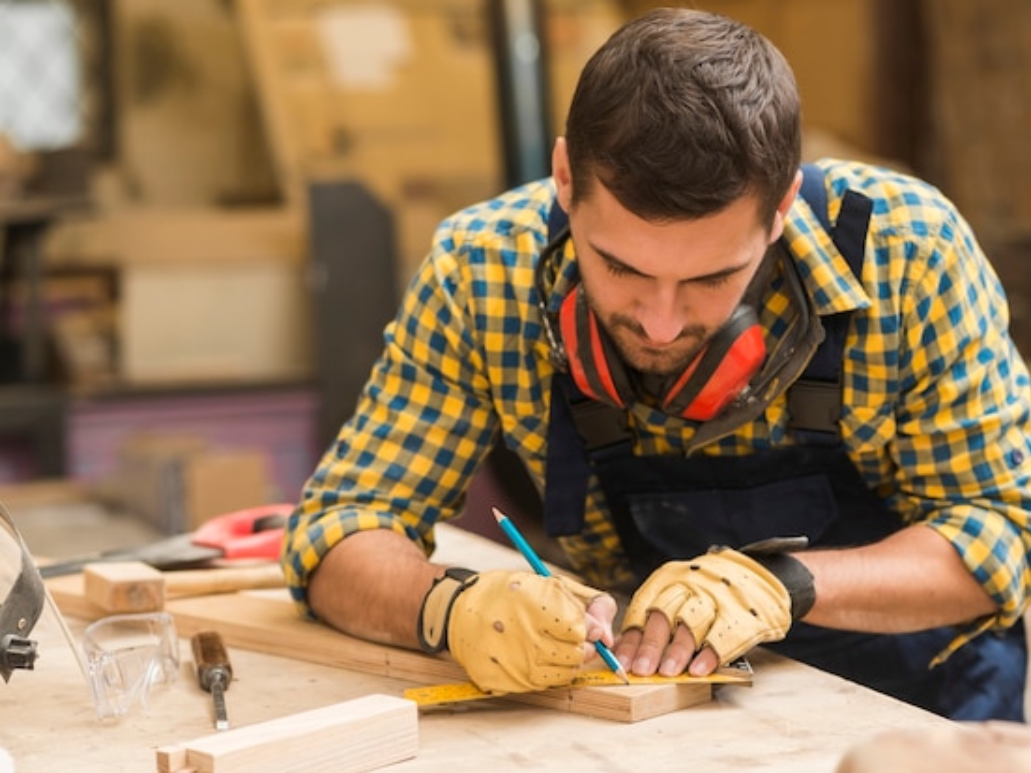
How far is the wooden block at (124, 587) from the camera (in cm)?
429.9
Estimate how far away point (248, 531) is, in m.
4.96
